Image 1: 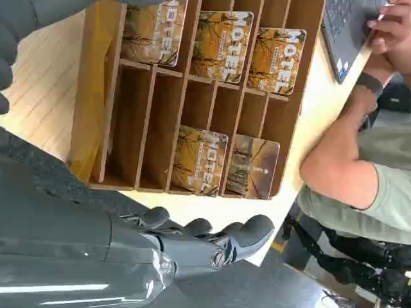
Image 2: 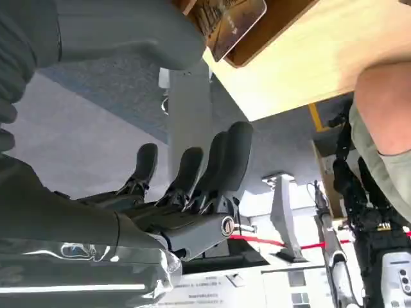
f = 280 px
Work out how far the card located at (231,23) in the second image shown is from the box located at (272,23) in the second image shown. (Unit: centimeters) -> 3.0
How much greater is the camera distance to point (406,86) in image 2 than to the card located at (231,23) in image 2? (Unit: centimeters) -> 23.5
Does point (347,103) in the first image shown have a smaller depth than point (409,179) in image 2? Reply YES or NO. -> NO.
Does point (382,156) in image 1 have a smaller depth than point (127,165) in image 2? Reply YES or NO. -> YES.
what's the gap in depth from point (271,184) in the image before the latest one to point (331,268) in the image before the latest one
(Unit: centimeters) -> 159.9
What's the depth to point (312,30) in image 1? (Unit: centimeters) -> 25.8
